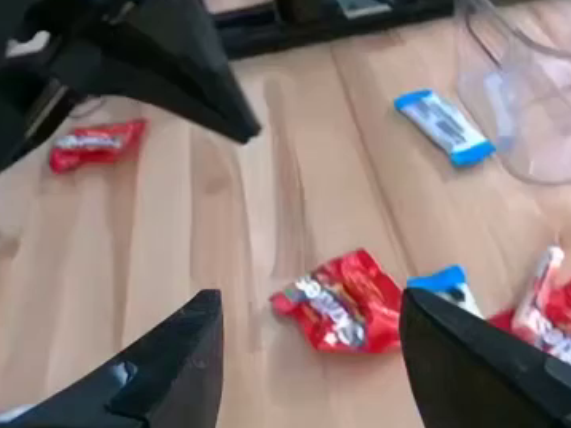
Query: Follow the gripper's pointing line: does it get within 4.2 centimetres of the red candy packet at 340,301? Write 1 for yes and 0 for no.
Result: 0
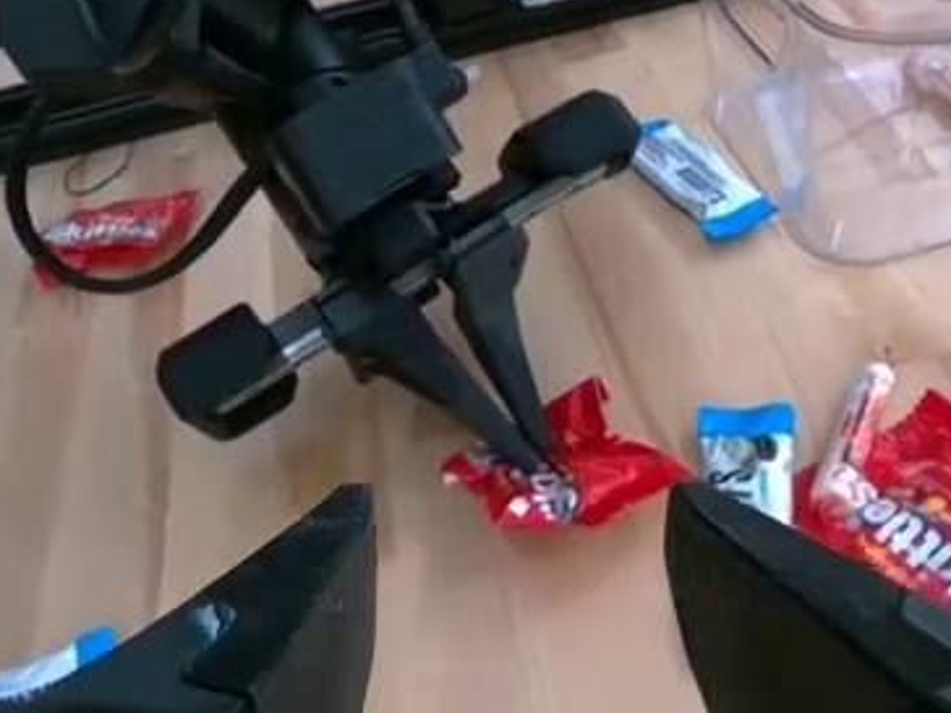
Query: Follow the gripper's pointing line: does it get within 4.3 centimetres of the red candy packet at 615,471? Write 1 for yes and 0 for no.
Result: 0
